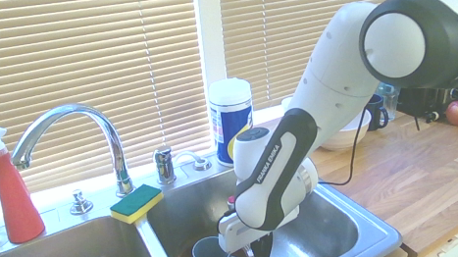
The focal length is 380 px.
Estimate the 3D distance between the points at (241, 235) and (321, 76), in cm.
42.2
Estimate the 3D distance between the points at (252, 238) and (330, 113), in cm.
40.5
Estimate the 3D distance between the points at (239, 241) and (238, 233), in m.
0.019
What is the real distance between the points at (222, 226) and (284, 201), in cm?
20.0
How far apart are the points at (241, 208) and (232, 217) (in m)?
0.155
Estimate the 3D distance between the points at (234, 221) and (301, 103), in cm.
34.4
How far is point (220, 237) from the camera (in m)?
0.802
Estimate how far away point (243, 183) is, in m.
0.657
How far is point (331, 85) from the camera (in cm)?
54.5
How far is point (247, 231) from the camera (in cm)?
81.6
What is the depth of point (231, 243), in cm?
79.9
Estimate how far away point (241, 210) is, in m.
0.657
